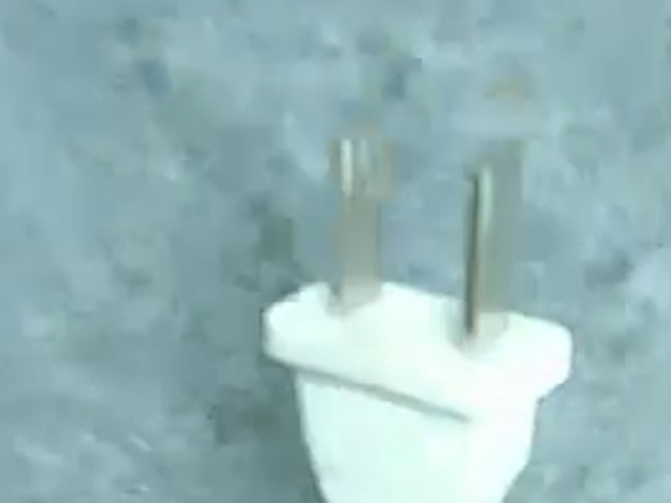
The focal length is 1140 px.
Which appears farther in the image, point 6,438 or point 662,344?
point 6,438

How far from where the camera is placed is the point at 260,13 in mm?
121

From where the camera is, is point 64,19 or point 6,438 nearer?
point 64,19

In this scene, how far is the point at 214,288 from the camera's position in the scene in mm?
140

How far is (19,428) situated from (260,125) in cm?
5.8

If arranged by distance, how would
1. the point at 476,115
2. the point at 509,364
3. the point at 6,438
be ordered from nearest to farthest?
the point at 509,364, the point at 476,115, the point at 6,438

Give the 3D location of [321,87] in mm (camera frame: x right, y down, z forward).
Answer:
(-1, -17, 124)

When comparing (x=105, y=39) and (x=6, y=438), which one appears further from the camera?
(x=6, y=438)

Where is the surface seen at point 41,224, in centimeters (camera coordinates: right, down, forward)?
(-3.4, -0.3, 14.0)

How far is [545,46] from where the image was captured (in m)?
0.12

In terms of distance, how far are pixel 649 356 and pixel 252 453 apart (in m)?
0.05

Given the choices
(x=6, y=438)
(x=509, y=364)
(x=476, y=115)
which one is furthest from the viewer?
(x=6, y=438)

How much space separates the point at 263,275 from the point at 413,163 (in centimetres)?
2.4

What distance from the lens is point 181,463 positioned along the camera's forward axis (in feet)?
0.51

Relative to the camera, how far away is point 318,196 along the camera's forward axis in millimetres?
130

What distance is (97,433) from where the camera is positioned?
15.5cm

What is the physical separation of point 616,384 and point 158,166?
0.193 feet

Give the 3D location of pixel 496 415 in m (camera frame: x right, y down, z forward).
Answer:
(0.014, 0.014, 0.099)

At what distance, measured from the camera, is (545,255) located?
12.8 cm

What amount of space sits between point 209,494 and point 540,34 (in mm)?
78

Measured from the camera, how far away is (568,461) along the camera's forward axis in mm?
142

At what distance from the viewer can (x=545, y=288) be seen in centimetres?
13.0

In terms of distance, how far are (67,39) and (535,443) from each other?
0.233 ft
